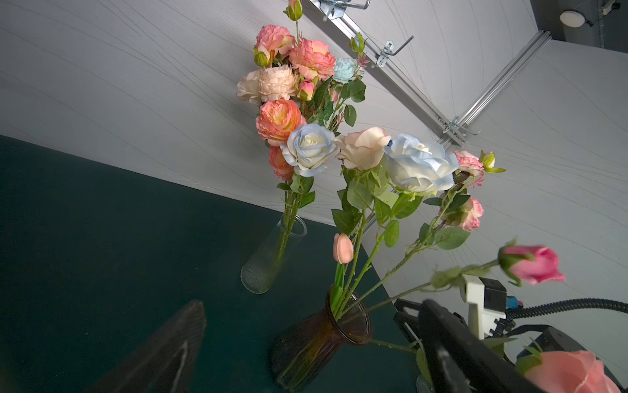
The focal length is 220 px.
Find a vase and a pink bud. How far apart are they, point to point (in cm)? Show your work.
Vase: pixel (308, 343), depth: about 38.4 cm
Pink bud: pixel (343, 246), depth: about 35.0 cm
Gap across the image: about 17.5 cm
Depth gap = 38.4 - 35.0 = 3.4 cm
Distance = sqrt(gap across the image^2 + depth gap^2) = sqrt(17.5^2 + 3.4^2) = 17.8 cm
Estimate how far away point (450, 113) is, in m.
0.785
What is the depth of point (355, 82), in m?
0.419
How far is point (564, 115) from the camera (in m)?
0.621
